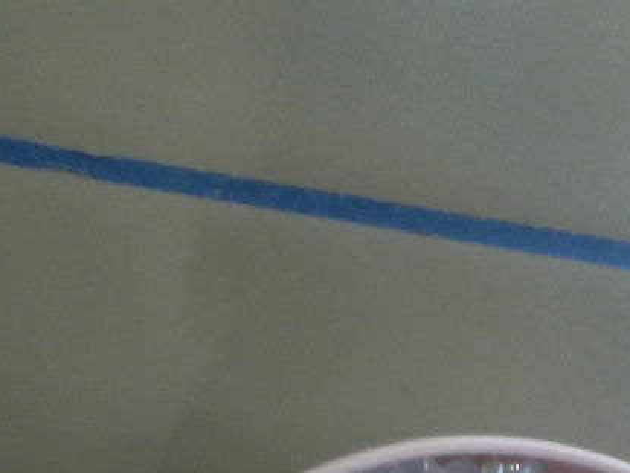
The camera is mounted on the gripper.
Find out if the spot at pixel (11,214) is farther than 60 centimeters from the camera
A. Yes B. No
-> B.
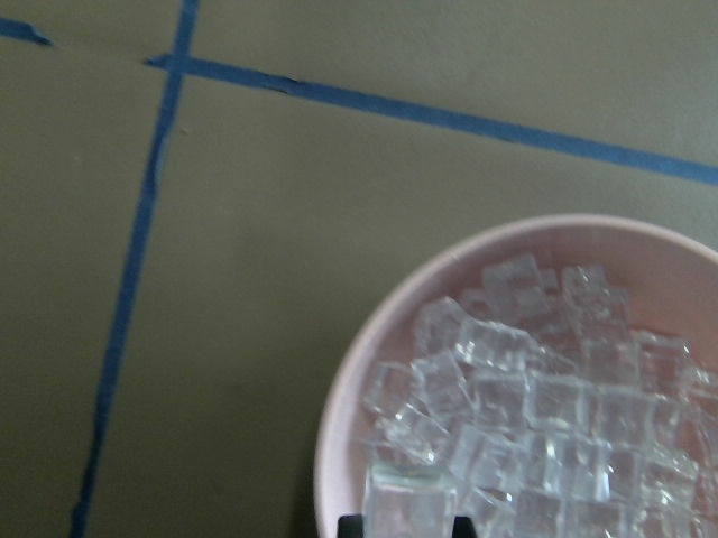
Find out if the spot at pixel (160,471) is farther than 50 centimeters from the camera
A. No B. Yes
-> A.
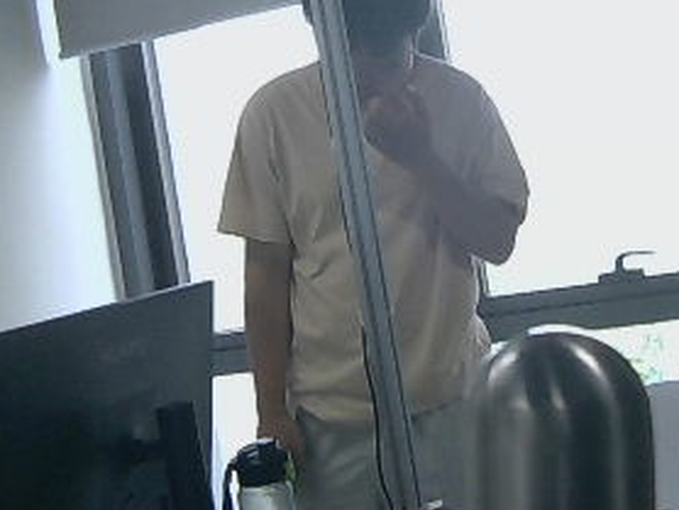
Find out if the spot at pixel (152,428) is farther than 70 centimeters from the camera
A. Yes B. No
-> A.
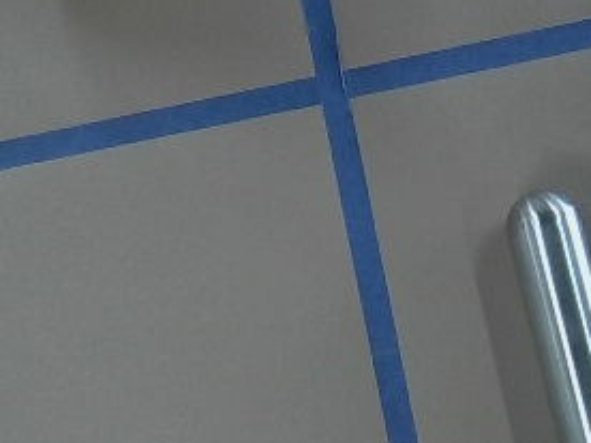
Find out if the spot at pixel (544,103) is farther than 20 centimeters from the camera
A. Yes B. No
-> A.
